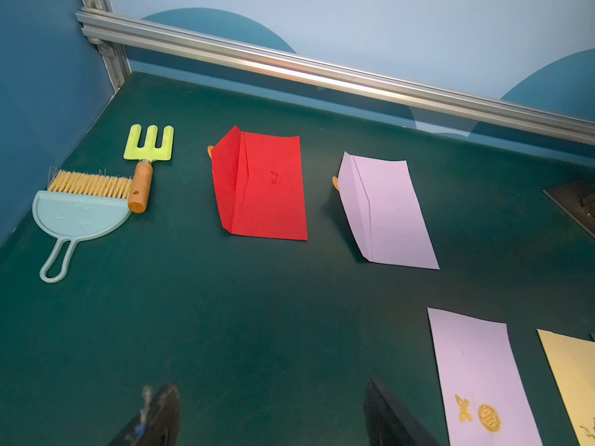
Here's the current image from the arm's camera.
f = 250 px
Question: In this wrist-cam shot, is the gold seal at column 489, row 417 on the left or the right side of the fingers?
Options: right | left
Answer: right

Question: image from the wrist: is it up or down to get on the gold emblem at column 464, row 403
Options: up | down
Answer: down

Question: Robot, how far forward along the gripper's axis is the purple envelope at column 377, row 192 from your fingertips?
Options: 24.8 centimeters | 34.9 centimeters
Answer: 34.9 centimeters

